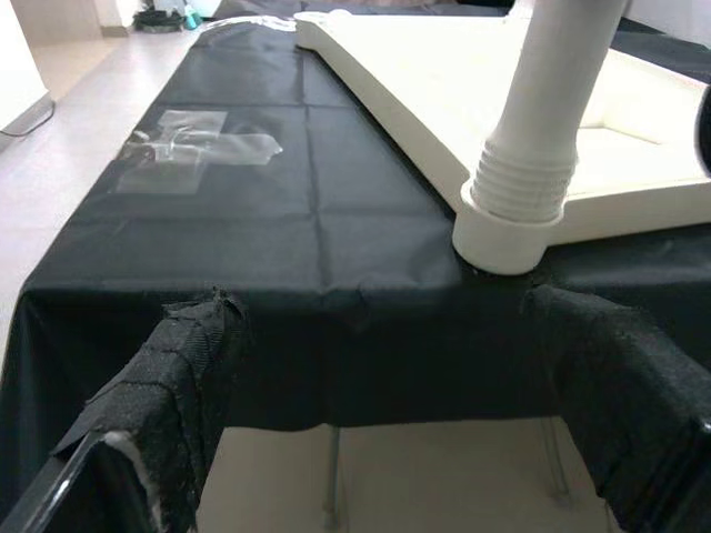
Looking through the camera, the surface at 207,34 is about 62.8 cm away.
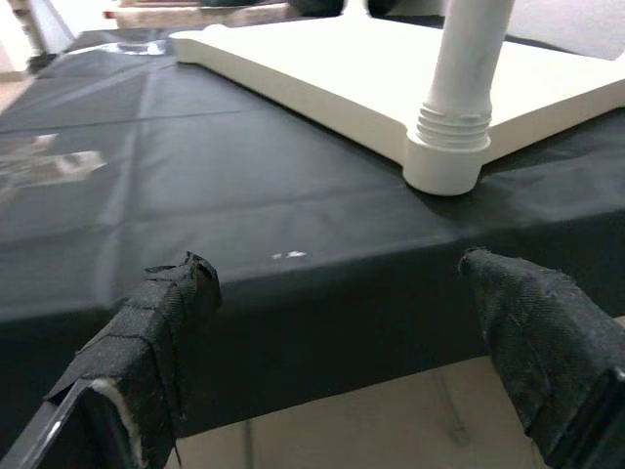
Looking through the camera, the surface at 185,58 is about 63.5 cm away.
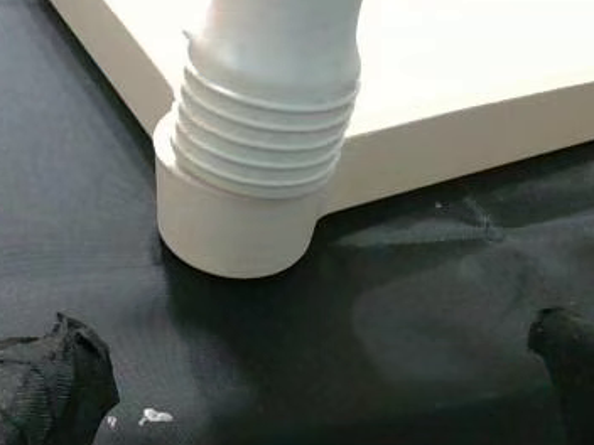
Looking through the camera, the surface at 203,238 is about 18.4 cm away.
